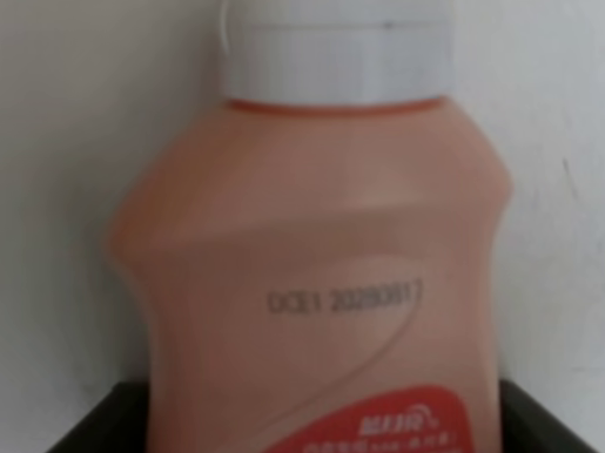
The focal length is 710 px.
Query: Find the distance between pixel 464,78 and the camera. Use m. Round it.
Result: 0.10 m, roughly.
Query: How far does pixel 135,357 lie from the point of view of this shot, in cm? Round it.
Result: Depth: 11 cm.
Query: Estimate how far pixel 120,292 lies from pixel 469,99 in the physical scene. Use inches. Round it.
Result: About 2 in.
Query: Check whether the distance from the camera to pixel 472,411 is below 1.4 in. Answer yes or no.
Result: No.
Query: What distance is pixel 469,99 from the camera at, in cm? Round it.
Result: It's roughly 10 cm from the lens.
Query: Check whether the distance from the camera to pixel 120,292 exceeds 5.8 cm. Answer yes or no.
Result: Yes.
